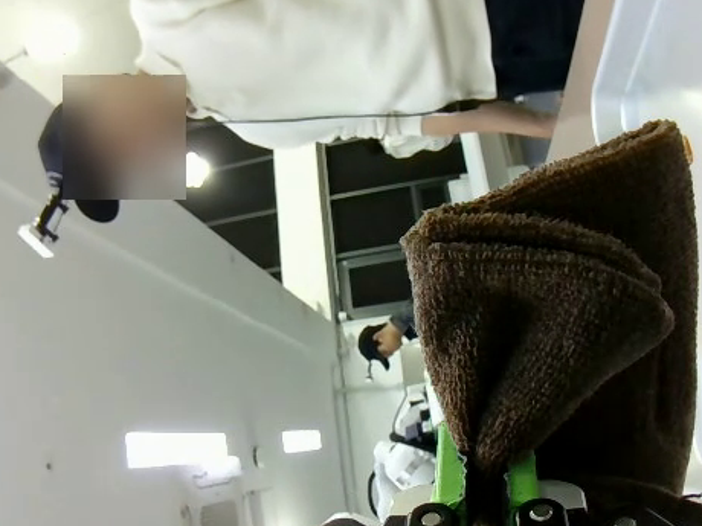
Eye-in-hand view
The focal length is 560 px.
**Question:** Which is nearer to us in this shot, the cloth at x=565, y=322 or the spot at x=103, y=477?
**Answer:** the cloth at x=565, y=322

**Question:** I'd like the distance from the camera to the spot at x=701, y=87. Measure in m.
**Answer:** about 0.30 meters

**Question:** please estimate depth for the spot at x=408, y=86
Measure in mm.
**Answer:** about 792 millimeters

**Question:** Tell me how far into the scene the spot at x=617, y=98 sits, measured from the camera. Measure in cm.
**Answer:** about 44 centimeters

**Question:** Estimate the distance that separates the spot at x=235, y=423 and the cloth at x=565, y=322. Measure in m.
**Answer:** about 3.60 meters

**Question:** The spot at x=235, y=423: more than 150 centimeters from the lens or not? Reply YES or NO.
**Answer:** YES

